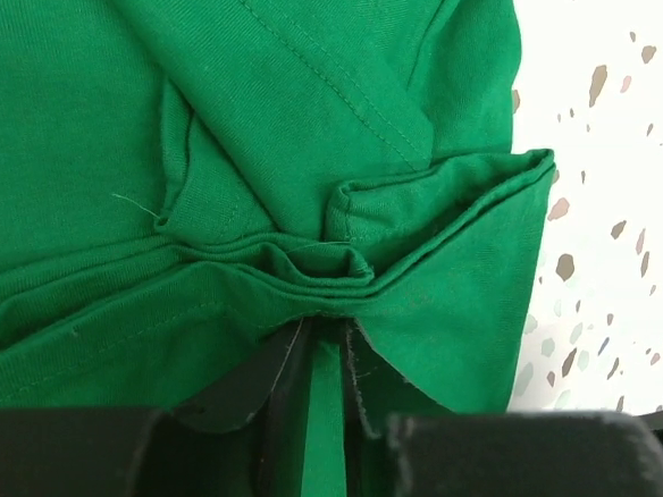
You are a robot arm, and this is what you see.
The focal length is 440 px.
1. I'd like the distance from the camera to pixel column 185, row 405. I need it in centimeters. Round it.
8 centimeters
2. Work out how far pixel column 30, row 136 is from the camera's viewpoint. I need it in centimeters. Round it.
10 centimeters
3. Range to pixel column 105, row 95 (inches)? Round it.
4 inches
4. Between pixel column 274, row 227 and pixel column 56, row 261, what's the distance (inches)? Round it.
2 inches
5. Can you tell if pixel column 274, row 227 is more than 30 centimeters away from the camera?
Nope
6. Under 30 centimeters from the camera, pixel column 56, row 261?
Yep
